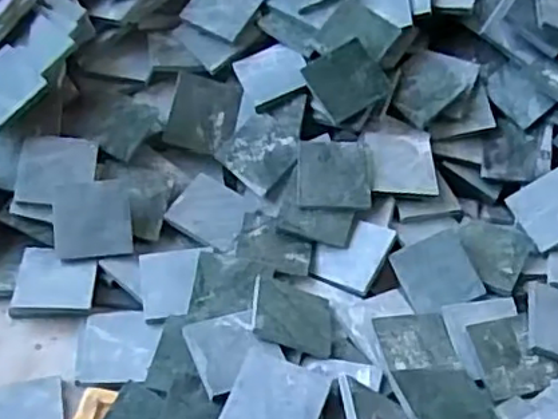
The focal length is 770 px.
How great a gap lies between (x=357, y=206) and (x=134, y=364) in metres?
0.176

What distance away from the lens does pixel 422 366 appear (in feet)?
1.492

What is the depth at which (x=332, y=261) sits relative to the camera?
50.5 centimetres

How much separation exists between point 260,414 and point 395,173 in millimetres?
209

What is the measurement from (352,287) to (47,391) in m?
0.199

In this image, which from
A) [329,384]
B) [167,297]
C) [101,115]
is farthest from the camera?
[101,115]

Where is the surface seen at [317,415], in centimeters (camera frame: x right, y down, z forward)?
(2.0, 10.8, 39.7)

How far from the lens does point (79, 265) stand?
0.501 m

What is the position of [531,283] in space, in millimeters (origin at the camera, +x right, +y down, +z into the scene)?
(162, 47, 490)

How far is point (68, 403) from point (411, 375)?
0.203m

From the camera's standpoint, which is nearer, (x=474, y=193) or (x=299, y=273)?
(x=299, y=273)

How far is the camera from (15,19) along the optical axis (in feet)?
1.708

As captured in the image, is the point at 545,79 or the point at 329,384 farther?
the point at 545,79

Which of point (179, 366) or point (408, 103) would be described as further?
point (408, 103)

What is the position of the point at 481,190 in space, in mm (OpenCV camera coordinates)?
(147, -14, 560)

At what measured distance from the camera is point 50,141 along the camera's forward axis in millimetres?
511

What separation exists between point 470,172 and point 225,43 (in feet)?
0.664

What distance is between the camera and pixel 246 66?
564 mm

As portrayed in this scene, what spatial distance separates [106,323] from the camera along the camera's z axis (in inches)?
18.94

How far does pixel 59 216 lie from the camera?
0.494 m

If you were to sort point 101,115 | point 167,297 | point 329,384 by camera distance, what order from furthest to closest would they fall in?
point 101,115 → point 167,297 → point 329,384

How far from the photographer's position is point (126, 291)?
49.5cm

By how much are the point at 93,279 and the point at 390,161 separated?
21.8 centimetres
